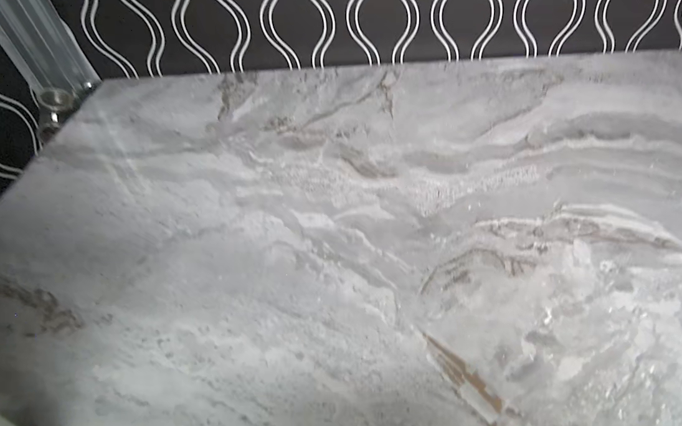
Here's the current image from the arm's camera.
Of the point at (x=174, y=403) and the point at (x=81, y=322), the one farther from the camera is the point at (x=81, y=322).
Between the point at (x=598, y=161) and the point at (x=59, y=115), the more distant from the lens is the point at (x=59, y=115).
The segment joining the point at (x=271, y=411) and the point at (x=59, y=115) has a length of 356 millimeters.
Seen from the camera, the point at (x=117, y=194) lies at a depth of 306 millimeters.
